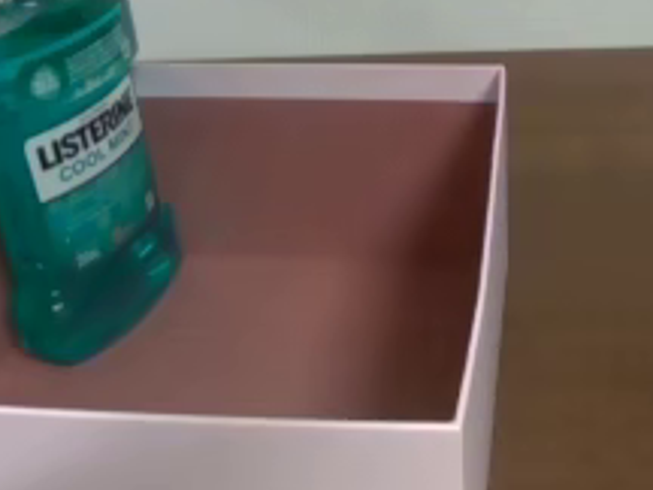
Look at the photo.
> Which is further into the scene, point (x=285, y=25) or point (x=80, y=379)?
Point (x=285, y=25) lies farther out.
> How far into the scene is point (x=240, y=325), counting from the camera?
40.4 cm.
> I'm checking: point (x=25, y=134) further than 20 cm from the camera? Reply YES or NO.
YES
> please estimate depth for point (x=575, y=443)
I'd say 33.1 cm.
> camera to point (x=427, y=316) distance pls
39.5 cm, roughly.
